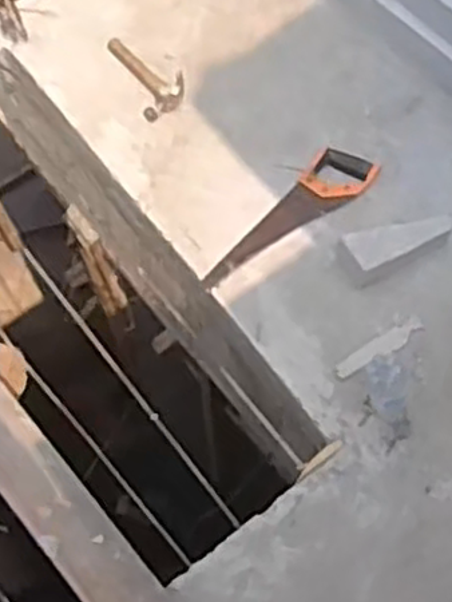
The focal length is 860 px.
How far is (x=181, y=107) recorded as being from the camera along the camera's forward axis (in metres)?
1.871

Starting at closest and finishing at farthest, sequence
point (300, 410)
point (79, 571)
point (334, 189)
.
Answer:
point (79, 571)
point (300, 410)
point (334, 189)

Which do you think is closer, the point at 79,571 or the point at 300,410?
the point at 79,571

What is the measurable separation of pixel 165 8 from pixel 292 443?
3.218ft

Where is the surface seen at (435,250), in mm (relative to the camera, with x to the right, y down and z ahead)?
(396, -91, 1645)

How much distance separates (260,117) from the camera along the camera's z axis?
185.8 cm

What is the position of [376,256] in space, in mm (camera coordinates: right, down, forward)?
(278, -78, 1607)

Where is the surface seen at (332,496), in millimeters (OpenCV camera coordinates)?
(185, 341, 1463)

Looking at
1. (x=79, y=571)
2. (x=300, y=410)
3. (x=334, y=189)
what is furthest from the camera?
(x=334, y=189)

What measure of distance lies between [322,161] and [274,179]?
106 millimetres

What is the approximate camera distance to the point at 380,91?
1859 mm

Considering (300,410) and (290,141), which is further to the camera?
(290,141)

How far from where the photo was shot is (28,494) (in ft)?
4.705

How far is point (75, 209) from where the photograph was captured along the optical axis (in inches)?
85.00

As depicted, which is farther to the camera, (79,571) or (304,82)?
(304,82)

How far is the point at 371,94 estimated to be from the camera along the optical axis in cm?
185.6

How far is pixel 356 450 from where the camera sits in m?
1.494

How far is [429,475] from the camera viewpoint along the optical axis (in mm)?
1465

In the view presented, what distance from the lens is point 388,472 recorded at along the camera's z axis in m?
1.464

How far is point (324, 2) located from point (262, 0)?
13.2 centimetres

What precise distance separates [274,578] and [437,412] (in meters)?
0.416

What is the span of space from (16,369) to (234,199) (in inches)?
21.66

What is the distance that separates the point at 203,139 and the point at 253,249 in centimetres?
27.7
